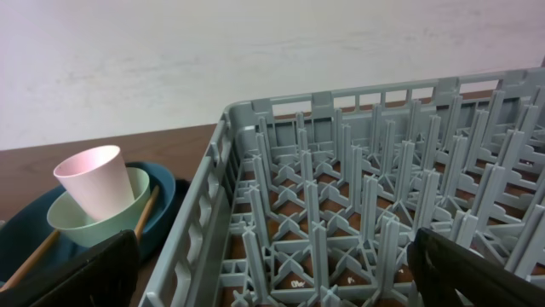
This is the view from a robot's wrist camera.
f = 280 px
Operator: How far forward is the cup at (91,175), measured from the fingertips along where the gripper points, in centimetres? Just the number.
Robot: 20.0
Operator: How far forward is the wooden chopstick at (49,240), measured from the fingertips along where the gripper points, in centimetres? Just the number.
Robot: 16.4
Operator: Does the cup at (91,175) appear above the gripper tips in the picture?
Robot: yes
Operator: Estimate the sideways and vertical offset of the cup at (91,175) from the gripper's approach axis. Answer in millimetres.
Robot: 205 to the left, 82 down
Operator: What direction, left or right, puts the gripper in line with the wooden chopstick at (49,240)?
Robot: left
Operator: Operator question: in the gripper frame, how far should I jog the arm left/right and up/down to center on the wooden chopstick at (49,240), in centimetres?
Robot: 24.7 to the left, 14.5 down
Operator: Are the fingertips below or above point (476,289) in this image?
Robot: above
